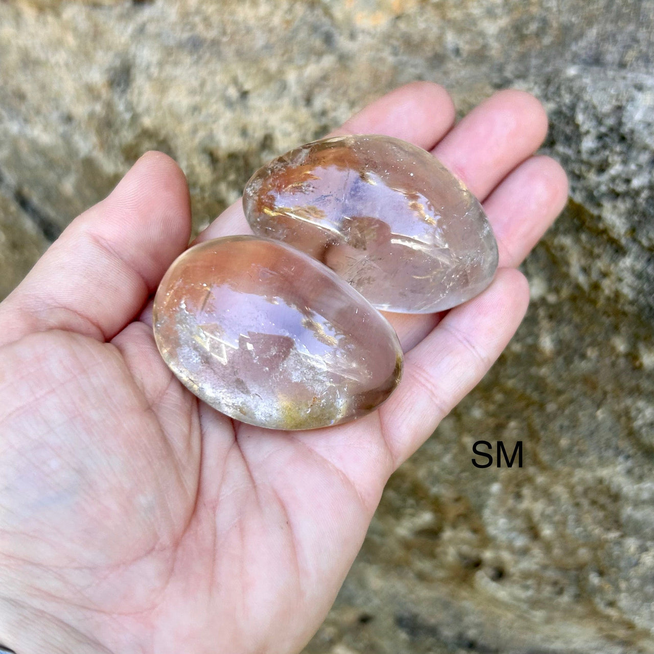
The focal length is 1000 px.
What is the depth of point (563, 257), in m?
0.261
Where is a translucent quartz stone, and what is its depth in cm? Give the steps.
Pixel: (378, 219)
Edge pixels: (257, 170), (494, 269)
Size in the image = sqrt((494 - 257)^2 + (269 - 170)^2) = 257 px
Physical size: about 6.0 cm
Depth = focal length * physical size / size in the image = 1000 * 6.0 / 257 = 23.3 cm
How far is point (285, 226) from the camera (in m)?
0.235
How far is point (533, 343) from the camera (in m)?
0.265
